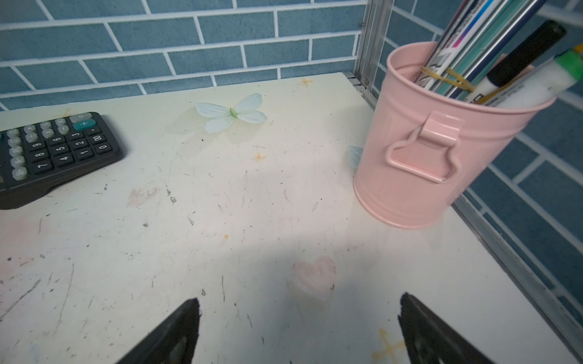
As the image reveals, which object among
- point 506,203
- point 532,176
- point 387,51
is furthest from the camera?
point 387,51

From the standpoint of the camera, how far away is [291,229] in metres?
0.196

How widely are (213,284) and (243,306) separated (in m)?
0.030

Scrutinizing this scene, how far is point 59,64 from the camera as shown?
32.2 cm

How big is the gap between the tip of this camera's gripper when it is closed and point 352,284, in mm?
87

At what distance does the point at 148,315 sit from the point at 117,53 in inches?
14.84

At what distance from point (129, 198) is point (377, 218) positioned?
0.258 metres

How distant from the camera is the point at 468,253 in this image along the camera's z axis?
0.603 feet

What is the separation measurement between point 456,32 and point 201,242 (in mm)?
245

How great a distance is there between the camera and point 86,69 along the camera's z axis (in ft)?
1.087

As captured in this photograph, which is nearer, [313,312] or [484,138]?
[484,138]

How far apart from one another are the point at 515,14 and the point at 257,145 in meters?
0.236

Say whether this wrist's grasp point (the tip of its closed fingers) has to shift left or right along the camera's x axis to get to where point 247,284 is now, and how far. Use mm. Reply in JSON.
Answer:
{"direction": "left", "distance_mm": 39}

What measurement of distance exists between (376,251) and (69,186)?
1.085ft

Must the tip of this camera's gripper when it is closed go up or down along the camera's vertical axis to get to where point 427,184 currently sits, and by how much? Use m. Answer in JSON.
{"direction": "up", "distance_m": 0.054}

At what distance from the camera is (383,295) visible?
6.33 inches

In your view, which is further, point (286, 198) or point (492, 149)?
point (286, 198)

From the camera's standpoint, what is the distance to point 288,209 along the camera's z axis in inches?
8.28

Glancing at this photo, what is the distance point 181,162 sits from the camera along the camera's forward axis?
0.251 meters

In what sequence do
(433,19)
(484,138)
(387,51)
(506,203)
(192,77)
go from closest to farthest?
(484,138), (506,203), (433,19), (387,51), (192,77)

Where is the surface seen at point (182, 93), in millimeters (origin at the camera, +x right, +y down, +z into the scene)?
(-197, -158, 362)

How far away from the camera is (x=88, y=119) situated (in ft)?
0.893

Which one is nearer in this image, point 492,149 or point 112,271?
point 492,149

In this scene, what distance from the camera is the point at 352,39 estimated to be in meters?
0.381

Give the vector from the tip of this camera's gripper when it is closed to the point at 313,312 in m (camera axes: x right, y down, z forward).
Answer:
(0.014, 0.036, 0.058)

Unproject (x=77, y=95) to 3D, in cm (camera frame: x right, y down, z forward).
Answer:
(-37.3, -15.0, 35.2)

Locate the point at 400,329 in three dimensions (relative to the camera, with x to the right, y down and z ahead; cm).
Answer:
(7.6, 9.4, 14.7)
